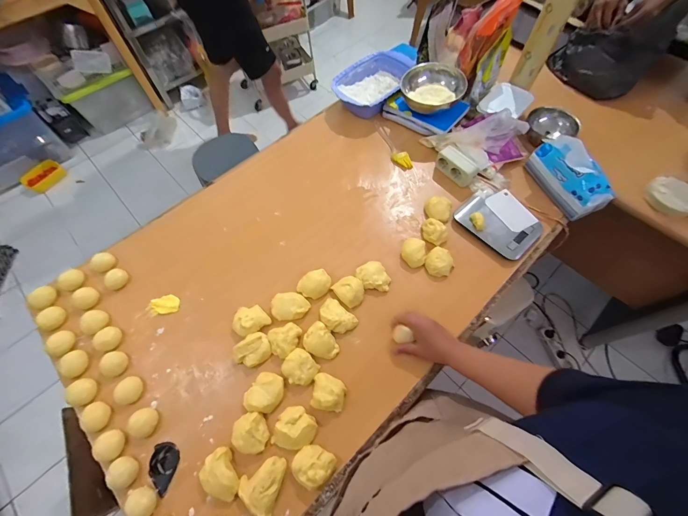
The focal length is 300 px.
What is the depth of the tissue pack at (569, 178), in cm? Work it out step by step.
Edge pixels: (544, 141), (595, 211)
Actual size parallel to the image plane ≈ 20.7 cm
Size in pixels = √((595 - 544)² + (211 - 141)²) = 87 px
Distance from the camera = focal length · actual size / size in pixels = 300 · 20.7 / 87 = 71.4 cm
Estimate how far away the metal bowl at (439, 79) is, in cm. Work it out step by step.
Edge pixels: (400, 87), (467, 87)
Actual size parallel to the image plane ≈ 18.8 cm
Size in pixels = 467 - 400 = 67 px
Distance from the camera = focal length · actual size / size in pixels = 300 · 18.8 / 67 = 84.2 cm
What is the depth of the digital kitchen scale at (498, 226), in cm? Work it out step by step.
Edge pixels: (472, 196), (528, 249)
Actual size parallel to the image plane ≈ 18.3 cm
Size in pixels = √((528 - 472)² + (249 - 196)²) = 77 px
Distance from the camera = focal length · actual size / size in pixels = 300 · 18.3 / 77 = 71.3 cm
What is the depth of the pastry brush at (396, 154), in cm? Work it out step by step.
Edge pixels: (374, 124), (412, 168)
Actual size parallel to the image plane ≈ 16.7 cm
Size in pixels = √((412 - 374)² + (168 - 124)²) = 58 px
Distance from the camera = focal length · actual size / size in pixels = 300 · 16.7 / 58 = 86.4 cm
